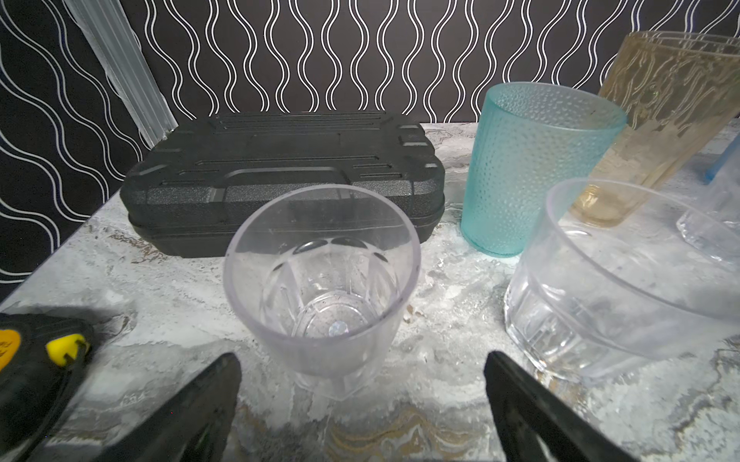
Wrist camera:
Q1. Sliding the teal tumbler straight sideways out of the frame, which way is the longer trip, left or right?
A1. Left.

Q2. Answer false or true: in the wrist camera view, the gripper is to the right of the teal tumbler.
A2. False.

